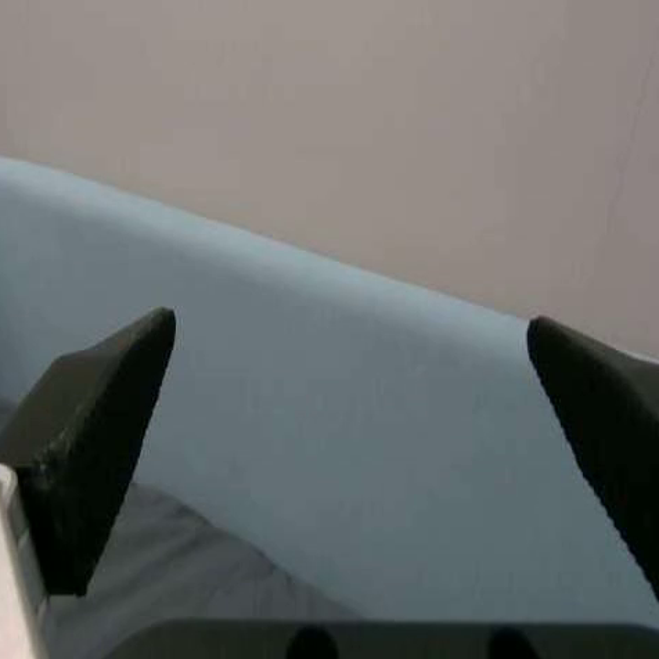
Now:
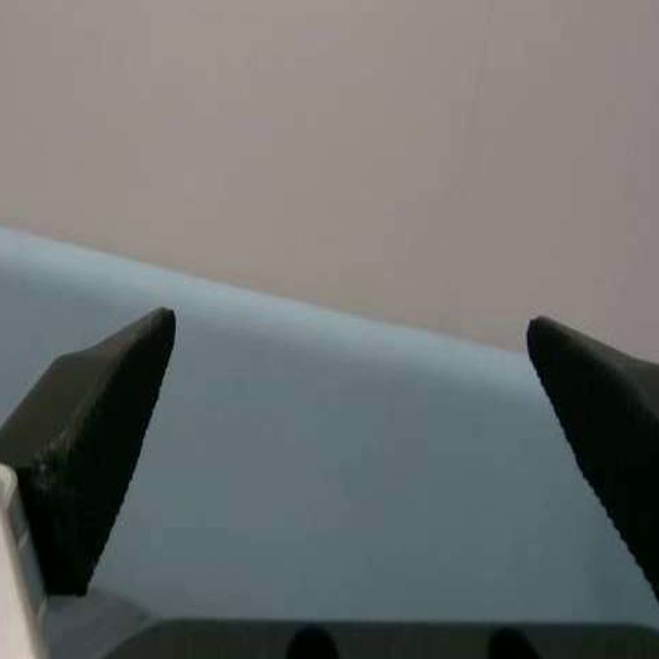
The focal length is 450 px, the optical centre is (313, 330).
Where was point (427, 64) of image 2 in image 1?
[619, 46]
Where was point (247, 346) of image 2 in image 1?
[418, 344]
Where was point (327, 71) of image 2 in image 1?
[502, 61]
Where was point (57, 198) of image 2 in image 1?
[238, 188]
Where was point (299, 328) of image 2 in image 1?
[471, 332]
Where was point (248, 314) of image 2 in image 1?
[419, 314]
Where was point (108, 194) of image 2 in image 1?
[282, 185]
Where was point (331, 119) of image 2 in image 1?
[504, 112]
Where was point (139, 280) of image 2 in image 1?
[317, 273]
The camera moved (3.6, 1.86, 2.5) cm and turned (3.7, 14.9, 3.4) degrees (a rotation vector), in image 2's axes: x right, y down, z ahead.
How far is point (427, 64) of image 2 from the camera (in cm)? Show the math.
Match in image 1: (619, 46)
Lens distortion: small, but non-square pixels can throw off triangulation
Depth by eye ≈ 40.2 cm
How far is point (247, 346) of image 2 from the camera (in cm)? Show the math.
Match in image 1: (418, 344)
Lens distortion: small
Corrected for the turn = (418, 344) rotated by (-3.7, -14.9, -3.4) degrees = (301, 370)
Parallax in x = 301 - 247 = 54 px
Pixels from centre = 301 - 313 = -12 px
Depth = (focal length · move right - pixels from centre · move ahead) / parallax = (450 · 3.6 - (-12) · 2.5) / 54 = (1620 - (-30)) / 54 = 1650 / 54 = 30.6 cm
